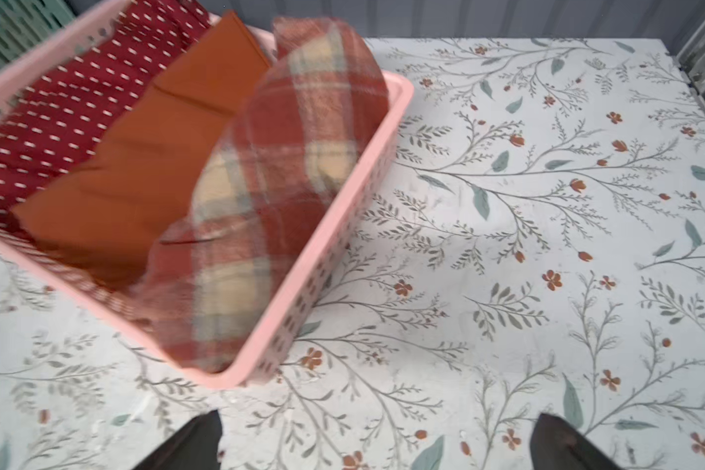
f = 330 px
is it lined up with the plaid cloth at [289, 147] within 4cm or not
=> No.
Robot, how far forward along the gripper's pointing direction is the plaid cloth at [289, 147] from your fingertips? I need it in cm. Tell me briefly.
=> 20.9cm more.
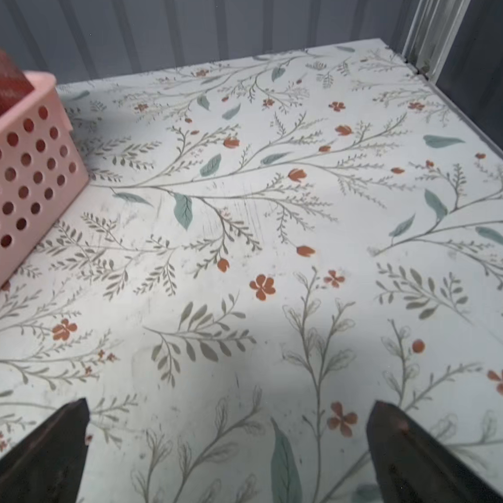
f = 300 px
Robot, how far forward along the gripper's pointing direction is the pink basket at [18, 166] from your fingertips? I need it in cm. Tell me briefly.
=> 14.9cm more.
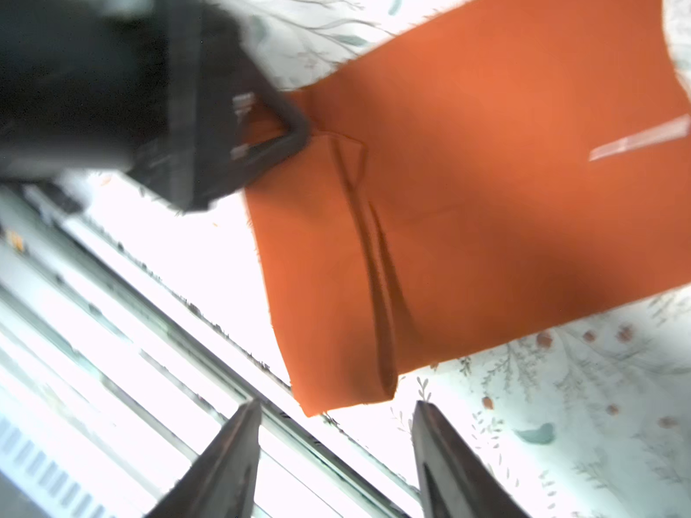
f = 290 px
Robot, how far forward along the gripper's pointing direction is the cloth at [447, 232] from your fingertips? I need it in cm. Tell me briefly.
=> 13.3cm more.
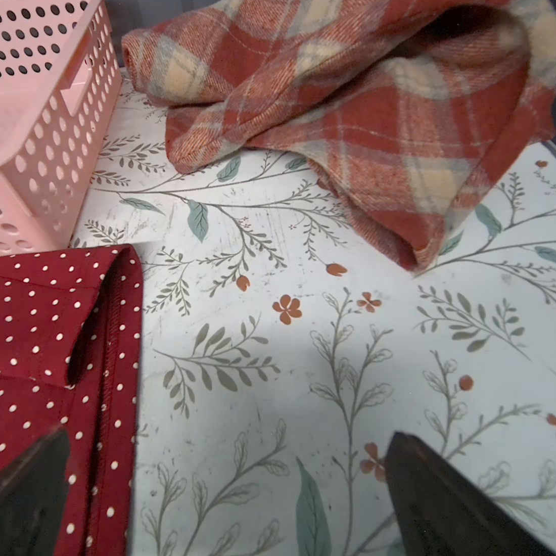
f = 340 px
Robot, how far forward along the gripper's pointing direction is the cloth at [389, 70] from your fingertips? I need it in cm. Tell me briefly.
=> 20.7cm more.
